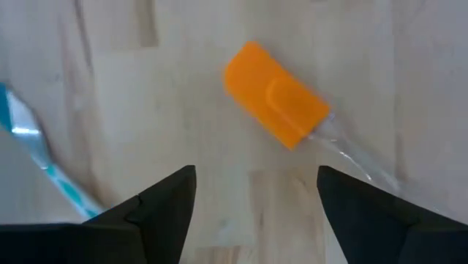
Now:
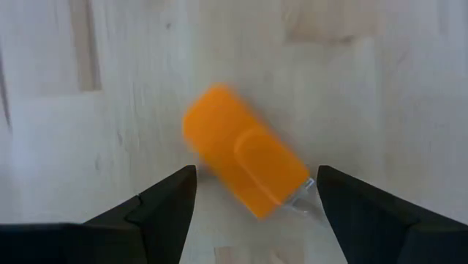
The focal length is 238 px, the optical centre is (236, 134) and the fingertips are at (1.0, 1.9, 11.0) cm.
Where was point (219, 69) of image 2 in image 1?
[253, 26]
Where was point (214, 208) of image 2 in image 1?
[249, 141]
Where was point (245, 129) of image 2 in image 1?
[274, 77]
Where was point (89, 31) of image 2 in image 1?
out of view
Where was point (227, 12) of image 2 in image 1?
out of view
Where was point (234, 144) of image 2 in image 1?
[265, 90]
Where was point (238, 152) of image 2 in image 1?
[268, 97]
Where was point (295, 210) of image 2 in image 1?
[319, 140]
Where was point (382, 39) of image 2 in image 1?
out of view
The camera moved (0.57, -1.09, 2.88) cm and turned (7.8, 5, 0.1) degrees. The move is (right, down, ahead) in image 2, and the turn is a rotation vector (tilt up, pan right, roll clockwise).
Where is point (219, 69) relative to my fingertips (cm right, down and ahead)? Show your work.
Match in image 1: (253, 26)
Lens distortion: small
Corrected for the turn = (253, 26) rotated by (-7.8, -5, -0.1) degrees = (232, 63)
Disparity in x = 232 - 219 = 13 px
Pixels from centre = 232 - 236 = -4 px
Depth = (focal length * move right - pixels from centre * move ahead) / disparity = (238 * 0.57 - (-4) * 2.88) / 13 = (135.66 - (-11.52)) / 13 = 147.18 / 13 = 11.3 cm
Right of the camera = (x - centre x) * depth / focal length = (219 - 236) * 11.3 / 238 = -0.8 cm
Down from the camera = (y - centre y) * depth / focal length = (69 - 134) * 11.3 / 238 = -3.1 cm
Offset = (right, down, depth) - fingertips = (-0.8, -3.1, 11.3) - (1.0, 1.9, 11.0) = (-1.8, -5.0, 0.3) cm
Between the fingers? no
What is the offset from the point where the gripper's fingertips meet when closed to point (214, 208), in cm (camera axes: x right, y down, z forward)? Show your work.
Match in image 1: (249, 141)
Lens distortion: small
Corrected for the turn = (249, 141) rotated by (-7.8, -5, -0.1) degrees = (228, 174)
Disparity in y = 174 - 208 = -34 px
Pixels from centre = 174 - 134 = 40 px
Depth = (focal length * move down - pixels from centre * move ahead) / disparity = (238 * (-1.09) - 40 * 2.88) / (-34) = (-259.42 - 115.2) / (-34) = -374.62 / (-34) = 11.0 cm
Right of the camera = (x - centre x) * depth / focal length = (214 - 236) * 11.0 / 238 = -1.0 cm
Down from the camera = (y - centre y) * depth / focal length = (208 - 134) * 11.0 / 238 = 3.4 cm
Offset = (right, down, depth) - fingertips = (-1.0, 3.4, 11.0) - (1.0, 1.9, 11.0) = (-2.0, 1.5, 0.0) cm
Between the fingers? maybe
